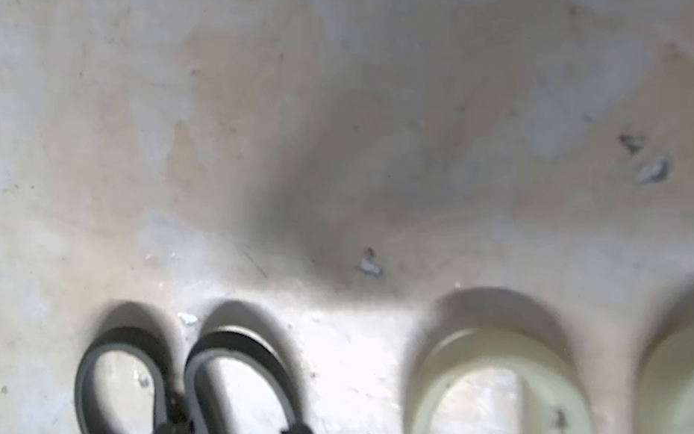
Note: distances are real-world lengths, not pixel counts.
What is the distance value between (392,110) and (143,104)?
2.10 inches

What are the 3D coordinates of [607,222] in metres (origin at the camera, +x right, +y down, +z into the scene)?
(0.049, 0.000, 0.116)

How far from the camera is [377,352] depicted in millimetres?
125

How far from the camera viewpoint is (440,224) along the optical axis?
115 mm

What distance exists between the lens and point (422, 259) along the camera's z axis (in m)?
0.12

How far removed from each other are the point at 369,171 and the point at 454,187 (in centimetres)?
1.7

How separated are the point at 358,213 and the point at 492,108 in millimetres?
32

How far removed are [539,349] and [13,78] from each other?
12.7 centimetres

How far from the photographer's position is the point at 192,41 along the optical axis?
10.0 cm

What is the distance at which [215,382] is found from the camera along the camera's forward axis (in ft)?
0.41

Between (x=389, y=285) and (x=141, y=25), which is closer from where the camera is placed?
(x=141, y=25)

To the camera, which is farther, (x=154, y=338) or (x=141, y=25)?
(x=154, y=338)

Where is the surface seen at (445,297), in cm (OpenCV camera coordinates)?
(2.0, 1.6, 12.0)

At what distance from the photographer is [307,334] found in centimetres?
12.3

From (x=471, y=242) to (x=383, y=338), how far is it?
2.8 centimetres

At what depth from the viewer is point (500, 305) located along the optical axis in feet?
0.40

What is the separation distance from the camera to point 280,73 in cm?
10.3

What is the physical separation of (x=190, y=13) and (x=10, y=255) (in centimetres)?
7.5

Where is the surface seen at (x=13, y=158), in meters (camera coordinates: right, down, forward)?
(-0.081, -0.013, 0.106)

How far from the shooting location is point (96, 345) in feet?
0.38
